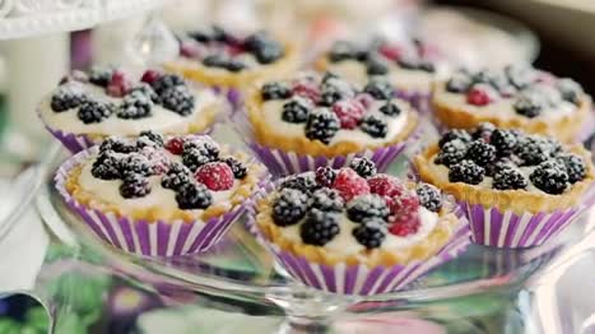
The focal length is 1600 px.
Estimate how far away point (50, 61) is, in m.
0.76
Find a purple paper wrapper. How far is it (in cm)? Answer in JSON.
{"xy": [362, 273], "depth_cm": 55.2}
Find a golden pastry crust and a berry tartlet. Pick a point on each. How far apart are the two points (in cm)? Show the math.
Golden pastry crust: at (363, 255), depth ≈ 55.0 cm
Berry tartlet: at (358, 227), depth ≈ 55.5 cm
Gap across the image ≈ 0.9 cm
Depth gap = 55.5 - 55.0 = 0.5 cm
Distance = √(gap across the image² + depth gap²) = √(0.9² + 0.5²) = 1.0 cm
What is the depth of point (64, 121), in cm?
64.6
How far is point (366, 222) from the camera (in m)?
0.55
